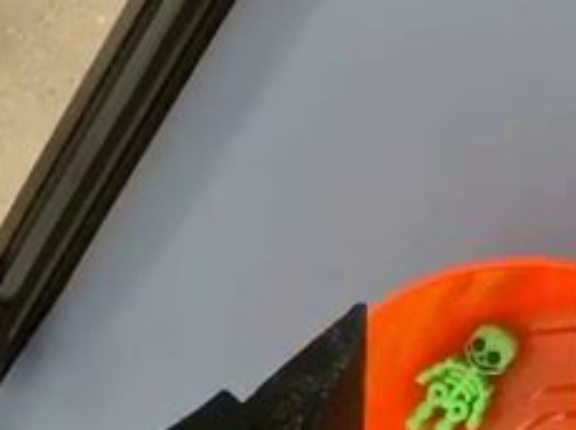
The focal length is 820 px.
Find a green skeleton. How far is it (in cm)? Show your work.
Pixel: (461, 378)
Endpoints: (441, 363), (486, 408)
Size in the image = √((486 - 441)² + (408 - 363)²) = 64 px
Real size ≈ 1.5 cm
Depth = focal length · real size / size in the image = 820 · 1.5 / 64 = 19.2 cm
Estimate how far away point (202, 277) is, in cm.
24.9
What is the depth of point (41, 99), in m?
1.414
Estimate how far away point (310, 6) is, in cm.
23.8
